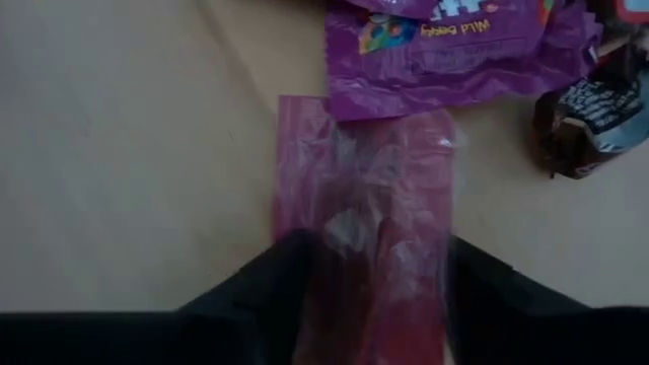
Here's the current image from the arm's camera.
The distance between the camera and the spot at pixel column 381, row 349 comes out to 8.8 cm.
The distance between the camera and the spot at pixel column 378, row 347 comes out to 8.8 cm.
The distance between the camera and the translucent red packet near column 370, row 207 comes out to 9.2 cm.
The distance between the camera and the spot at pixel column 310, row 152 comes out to 10.6 cm.
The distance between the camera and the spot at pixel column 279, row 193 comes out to 10.9 cm.
